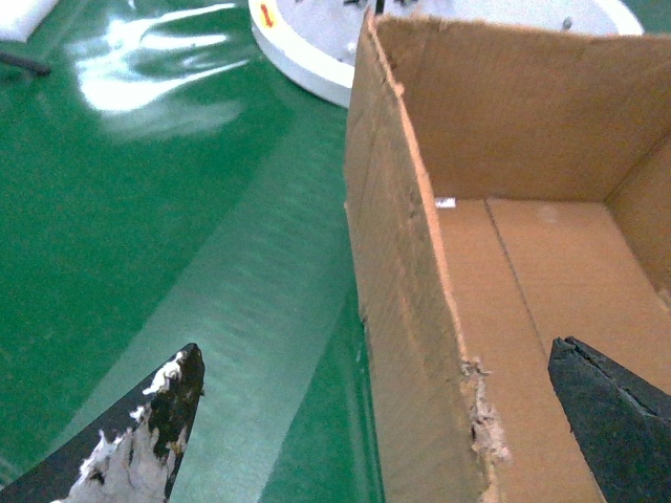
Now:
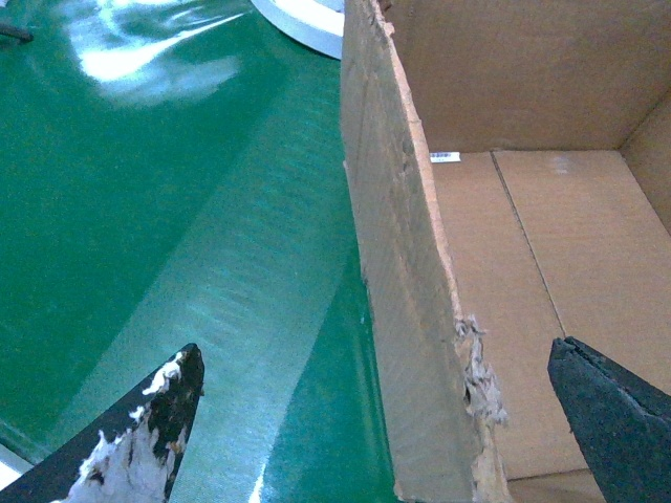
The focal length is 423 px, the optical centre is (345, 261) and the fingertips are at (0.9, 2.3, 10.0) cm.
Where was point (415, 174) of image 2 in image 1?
[423, 223]
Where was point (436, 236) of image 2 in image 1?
[443, 281]
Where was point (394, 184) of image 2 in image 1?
[400, 230]
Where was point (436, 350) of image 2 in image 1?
[440, 389]
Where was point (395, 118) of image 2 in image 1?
[404, 170]
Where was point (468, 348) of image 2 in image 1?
[472, 388]
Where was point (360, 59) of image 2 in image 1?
[368, 112]
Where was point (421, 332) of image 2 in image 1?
[425, 372]
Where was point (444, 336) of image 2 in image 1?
[449, 376]
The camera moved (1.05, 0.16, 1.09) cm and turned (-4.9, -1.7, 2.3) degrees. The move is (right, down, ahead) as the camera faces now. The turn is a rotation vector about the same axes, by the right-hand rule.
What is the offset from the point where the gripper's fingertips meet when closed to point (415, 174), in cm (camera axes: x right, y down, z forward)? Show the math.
Match in image 1: (423, 223)
Lens distortion: small
Corrected for the turn = (423, 223) rotated by (4.9, 1.7, -2.3) degrees = (435, 182)
Disparity in x = 435 - 415 = 20 px
Pixels from centre = 435 - 345 = 90 px
Depth = (focal length * move right - pixels from centre * move ahead) / disparity = (423 * 1.05 - 90 * 1.09) / 20 = (444.15 - 98.1) / 20 = 346.05 / 20 = 17.3 cm
Right of the camera = (x - centre x) * depth / focal length = (415 - 345) * 17.3 / 423 = 2.9 cm
Down from the camera = (y - centre y) * depth / focal length = (174 - 261) * 17.3 / 423 = -3.6 cm
From the fingertips = (right, down, depth) - fingertips = (2.9, -3.6, 17.3) - (0.9, 2.3, 10.0) = (2.0, -5.9, 7.3) cm
Between the fingers? no
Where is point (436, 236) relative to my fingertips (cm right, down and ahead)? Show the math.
Match in image 1: (443, 281)
Lens distortion: small
Corrected for the turn = (443, 281) rotated by (4.9, 1.7, -2.3) degrees = (456, 241)
Disparity in x = 456 - 436 = 20 px
Pixels from centre = 456 - 345 = 111 px
Depth = (focal length * move right - pixels from centre * move ahead) / disparity = (423 * 1.05 - 111 * 1.09) / 20 = (444.15 - 120.99) / 20 = 323.16 / 20 = 16.2 cm
Right of the camera = (x - centre x) * depth / focal length = (436 - 345) * 16.2 / 423 = 3.5 cm
Down from the camera = (y - centre y) * depth / focal length = (236 - 261) * 16.2 / 423 = -1.0 cm
From the fingertips = (right, down, depth) - fingertips = (3.5, -1.0, 16.2) - (0.9, 2.3, 10.0) = (2.6, -3.3, 6.2) cm
Between the fingers? no
